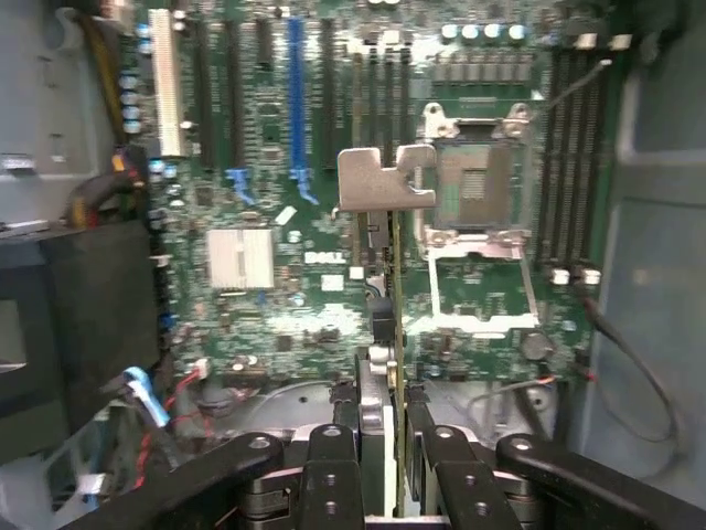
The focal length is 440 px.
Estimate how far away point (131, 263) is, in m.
0.262
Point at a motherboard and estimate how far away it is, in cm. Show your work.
Location: (266, 107)
Endpoints: (150, 190), (607, 190)
Apparent span = 607 - 150 = 457 px
Physical span ≈ 30.8 cm
Depth = focal length × physical span / apparent span = 440 × 30.8 / 457 = 29.7 cm
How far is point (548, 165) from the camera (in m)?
0.286
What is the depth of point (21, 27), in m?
0.211
